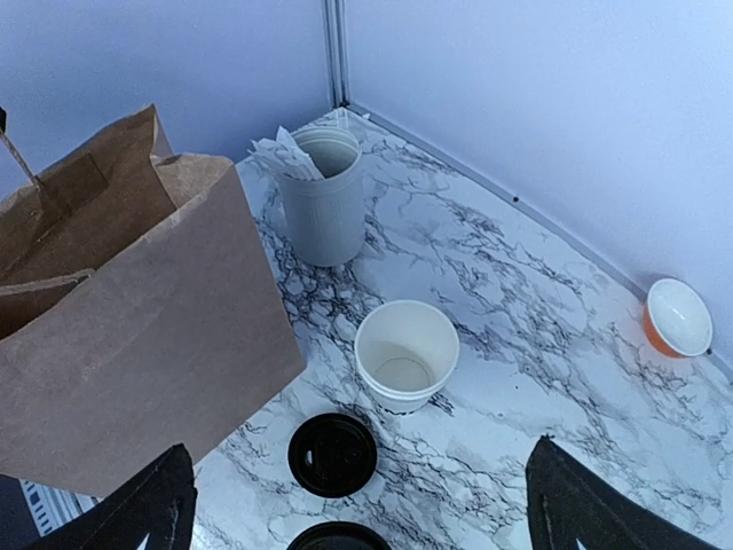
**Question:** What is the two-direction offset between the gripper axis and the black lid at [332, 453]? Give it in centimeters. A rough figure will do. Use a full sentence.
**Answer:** In the end effector's frame, pointing the fingers straight at the black lid at [332, 453] calls for a shift of 3 cm to the left and 25 cm down.

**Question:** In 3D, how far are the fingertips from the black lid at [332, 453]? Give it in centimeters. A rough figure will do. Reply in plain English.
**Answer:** Straight-line range from the fingertips to the black lid at [332, 453]: 32 cm.

